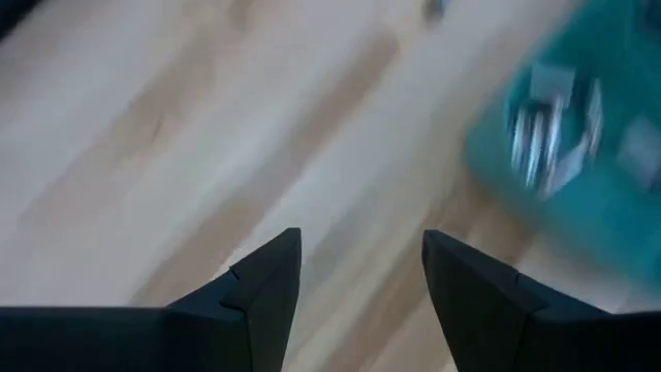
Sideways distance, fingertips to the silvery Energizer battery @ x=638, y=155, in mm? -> 229 millimeters right
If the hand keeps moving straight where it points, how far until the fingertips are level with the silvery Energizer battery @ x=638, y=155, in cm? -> 15.9 centimeters
